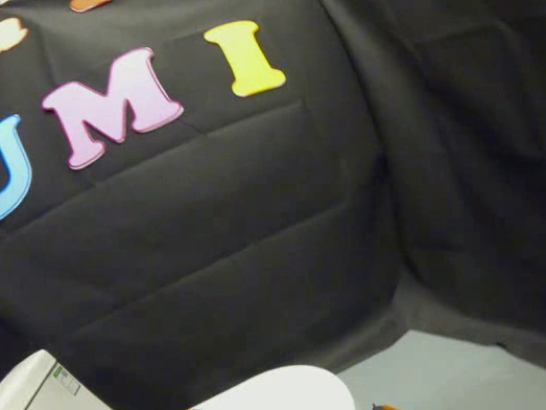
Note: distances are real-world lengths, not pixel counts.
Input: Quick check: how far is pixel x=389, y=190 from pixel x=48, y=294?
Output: About 1125 mm
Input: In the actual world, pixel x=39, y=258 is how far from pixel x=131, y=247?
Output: About 282 mm
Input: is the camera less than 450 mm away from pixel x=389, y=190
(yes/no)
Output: No
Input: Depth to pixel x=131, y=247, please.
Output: About 866 mm
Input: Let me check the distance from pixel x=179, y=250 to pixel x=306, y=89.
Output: About 664 mm
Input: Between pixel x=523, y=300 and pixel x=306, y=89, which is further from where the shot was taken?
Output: Pixel x=306, y=89
